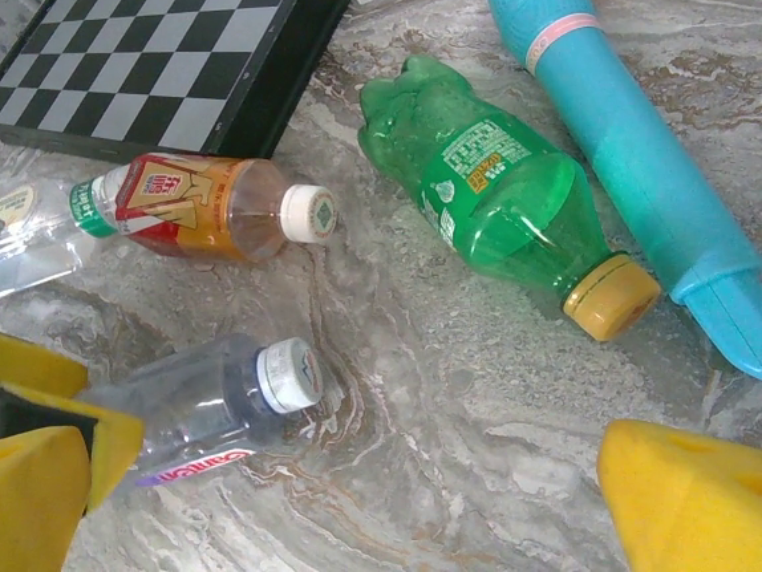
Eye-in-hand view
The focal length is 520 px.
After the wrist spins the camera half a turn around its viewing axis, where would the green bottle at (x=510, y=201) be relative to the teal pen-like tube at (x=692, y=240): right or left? right
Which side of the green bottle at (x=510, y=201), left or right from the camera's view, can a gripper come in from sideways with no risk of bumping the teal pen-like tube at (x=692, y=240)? left
